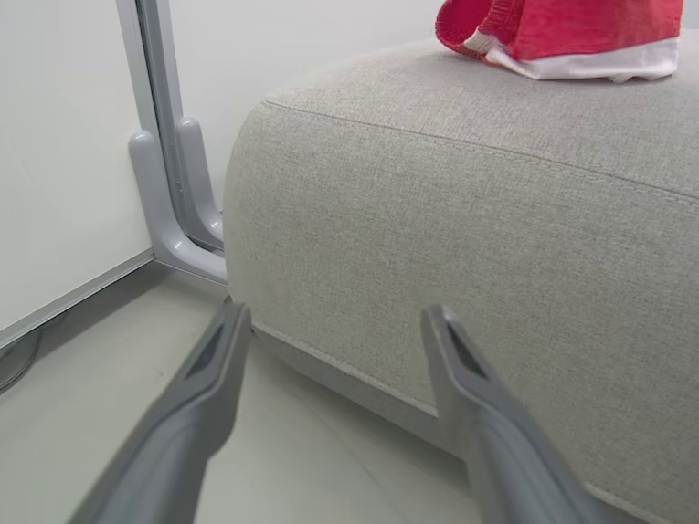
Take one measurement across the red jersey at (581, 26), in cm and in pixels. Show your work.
Actual span ~ 17.0 cm
Edge pixels: (435, 26), (681, 26)
Span in the image = 681 - 435 = 246 px
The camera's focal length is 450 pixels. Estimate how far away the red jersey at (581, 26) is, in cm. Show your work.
Distance = focal length * actual span / span in the image = 450 * 17.0 / 246 = 31.1 cm
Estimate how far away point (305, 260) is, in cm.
37.5
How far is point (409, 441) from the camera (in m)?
0.493
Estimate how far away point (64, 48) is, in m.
0.455
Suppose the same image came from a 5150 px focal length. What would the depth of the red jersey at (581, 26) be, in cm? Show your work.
Distance = focal length * actual span / span in the image = 5150 * 17.0 / 246 = 355.9 cm
